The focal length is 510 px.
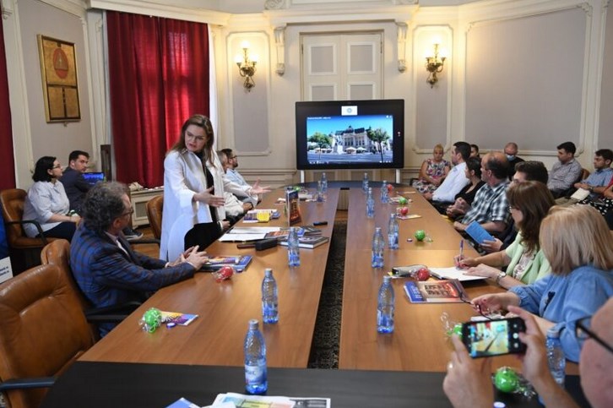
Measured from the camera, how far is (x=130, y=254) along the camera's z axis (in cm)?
245

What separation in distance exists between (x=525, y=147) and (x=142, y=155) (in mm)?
5036

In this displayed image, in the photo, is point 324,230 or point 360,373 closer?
point 360,373

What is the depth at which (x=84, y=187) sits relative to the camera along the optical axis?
5164mm

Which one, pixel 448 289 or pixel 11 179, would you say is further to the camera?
pixel 11 179

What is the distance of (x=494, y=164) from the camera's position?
3.65 m

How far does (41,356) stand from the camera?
67.6 inches

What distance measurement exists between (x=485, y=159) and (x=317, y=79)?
13.6 ft

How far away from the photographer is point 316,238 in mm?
3016

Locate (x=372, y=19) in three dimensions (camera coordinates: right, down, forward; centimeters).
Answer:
(92, -254, 702)

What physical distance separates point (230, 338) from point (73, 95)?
5.05m

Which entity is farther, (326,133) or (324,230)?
(326,133)

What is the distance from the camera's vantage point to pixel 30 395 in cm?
157

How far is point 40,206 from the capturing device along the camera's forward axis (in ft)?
14.7

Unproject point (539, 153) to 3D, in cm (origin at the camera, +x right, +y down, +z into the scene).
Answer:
(298, -65, 651)

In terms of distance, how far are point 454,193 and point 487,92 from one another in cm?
243

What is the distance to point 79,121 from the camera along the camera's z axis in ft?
19.6

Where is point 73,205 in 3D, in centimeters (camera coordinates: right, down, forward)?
(-233, 2, 506)

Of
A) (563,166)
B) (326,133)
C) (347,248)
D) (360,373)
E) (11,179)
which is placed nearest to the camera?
(360,373)

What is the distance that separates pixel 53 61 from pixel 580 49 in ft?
19.7

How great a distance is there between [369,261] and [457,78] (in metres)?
5.43

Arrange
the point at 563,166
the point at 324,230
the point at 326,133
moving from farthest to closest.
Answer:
the point at 326,133, the point at 563,166, the point at 324,230

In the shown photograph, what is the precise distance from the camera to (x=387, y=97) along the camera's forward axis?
7.32m
